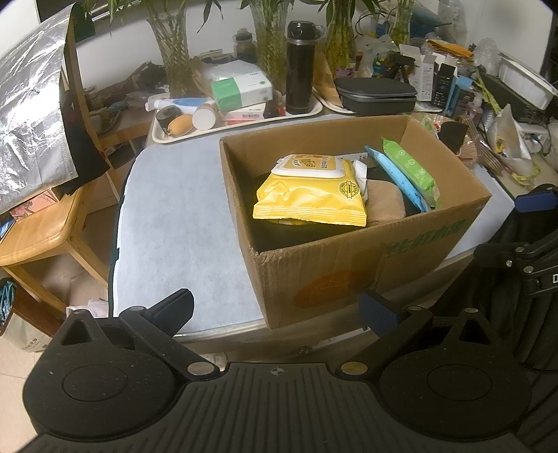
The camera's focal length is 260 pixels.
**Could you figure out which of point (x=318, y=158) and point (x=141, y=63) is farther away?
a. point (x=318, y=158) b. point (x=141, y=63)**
b

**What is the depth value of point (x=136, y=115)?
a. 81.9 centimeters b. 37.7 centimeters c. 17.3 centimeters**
a

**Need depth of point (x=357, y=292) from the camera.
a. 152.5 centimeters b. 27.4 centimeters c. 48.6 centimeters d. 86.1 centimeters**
b

